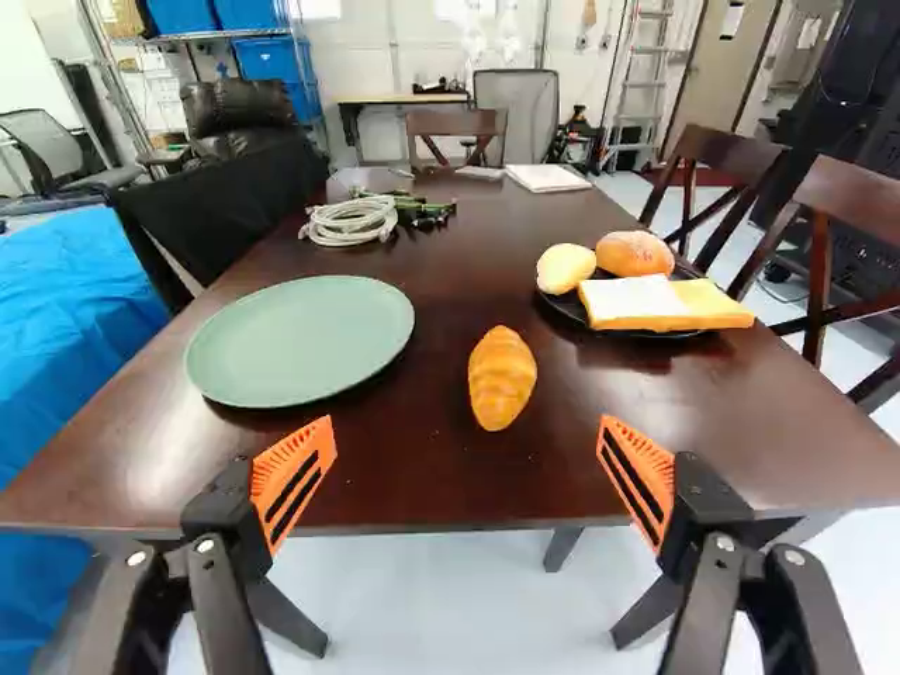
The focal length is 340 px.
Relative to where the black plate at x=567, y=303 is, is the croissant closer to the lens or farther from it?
closer

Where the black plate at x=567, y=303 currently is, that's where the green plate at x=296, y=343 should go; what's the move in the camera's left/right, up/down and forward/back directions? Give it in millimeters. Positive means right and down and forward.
(+342, -57, +62)

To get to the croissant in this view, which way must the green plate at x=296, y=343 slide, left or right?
right

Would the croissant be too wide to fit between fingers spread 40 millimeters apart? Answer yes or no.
yes

